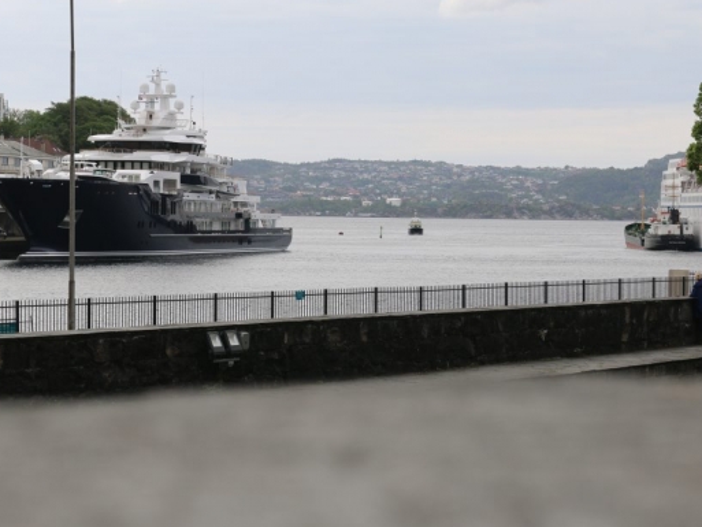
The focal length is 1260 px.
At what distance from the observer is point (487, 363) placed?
816 inches

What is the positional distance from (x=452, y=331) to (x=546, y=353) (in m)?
2.18

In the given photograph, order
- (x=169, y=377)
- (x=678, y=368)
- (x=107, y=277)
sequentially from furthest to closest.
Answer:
(x=107, y=277) > (x=678, y=368) > (x=169, y=377)

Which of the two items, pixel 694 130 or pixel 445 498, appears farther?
pixel 694 130

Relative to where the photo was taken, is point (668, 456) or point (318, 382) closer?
point (668, 456)

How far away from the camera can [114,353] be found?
17.1m

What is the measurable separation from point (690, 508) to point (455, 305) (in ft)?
39.5

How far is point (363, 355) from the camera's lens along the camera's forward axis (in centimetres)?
1935

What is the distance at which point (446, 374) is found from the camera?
19679 millimetres

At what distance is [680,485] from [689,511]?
0.99m

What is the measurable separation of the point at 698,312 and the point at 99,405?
1250cm

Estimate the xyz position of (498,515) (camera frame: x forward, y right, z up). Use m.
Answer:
(11.86, 1.39, -2.36)

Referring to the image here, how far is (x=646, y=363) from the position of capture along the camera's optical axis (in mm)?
20865

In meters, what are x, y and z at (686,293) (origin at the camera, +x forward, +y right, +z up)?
(26.32, 7.00, -0.63)

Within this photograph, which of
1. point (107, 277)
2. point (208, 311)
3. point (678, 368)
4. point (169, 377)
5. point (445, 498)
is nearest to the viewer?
point (445, 498)

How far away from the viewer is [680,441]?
15271 millimetres

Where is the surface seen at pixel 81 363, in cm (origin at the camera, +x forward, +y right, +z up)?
(1686, -359, -133)

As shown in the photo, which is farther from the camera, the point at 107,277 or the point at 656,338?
the point at 107,277

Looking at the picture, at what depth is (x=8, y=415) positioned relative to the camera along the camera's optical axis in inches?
613

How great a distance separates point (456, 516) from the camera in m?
11.8

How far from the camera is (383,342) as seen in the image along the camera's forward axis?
19.6 metres

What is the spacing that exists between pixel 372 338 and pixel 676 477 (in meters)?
6.85

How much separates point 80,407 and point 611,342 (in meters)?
10.4
